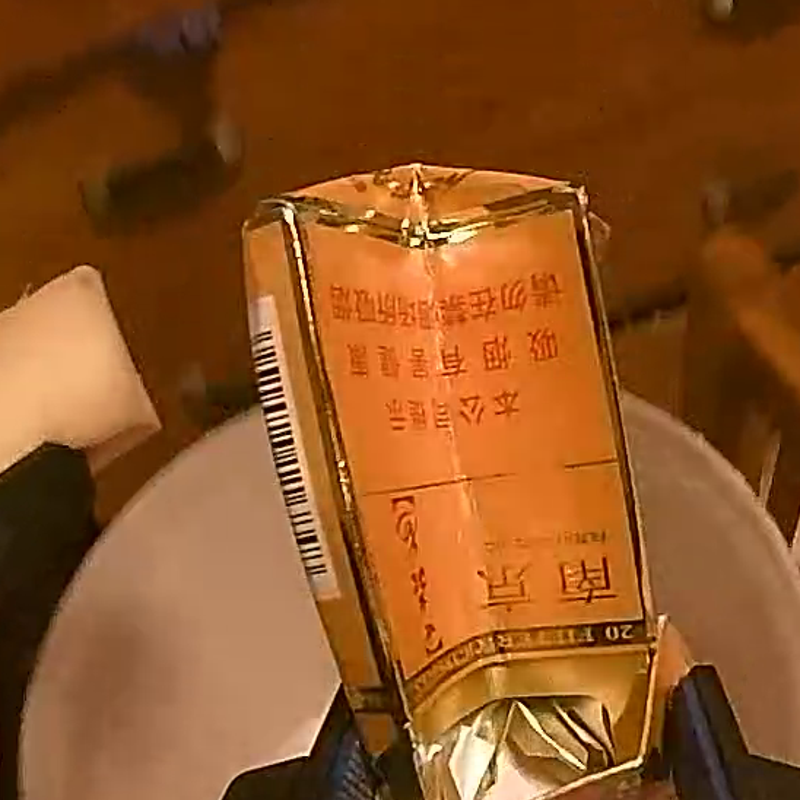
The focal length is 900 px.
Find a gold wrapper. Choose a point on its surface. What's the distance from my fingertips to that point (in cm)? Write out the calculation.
Where the fingertips would meet: pixel (536, 717), depth ≈ 12.9 cm
Gold wrapper: pixel (428, 308), depth ≈ 10.5 cm
Ahead = object depth − fingertip depth = 10.5 − 12.9 = -2.4 cm
Right of the fingertips ≈ -1.3 cm
Down from the fingertips ≈ -5.6 cm
Total distance = √(ahead² + right² + down²) = √((-2.4)² + (-1.3)² + (-5.6)²) = 6.2 cm
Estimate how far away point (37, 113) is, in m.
0.423
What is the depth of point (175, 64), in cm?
44.2
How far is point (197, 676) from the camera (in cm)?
30.7
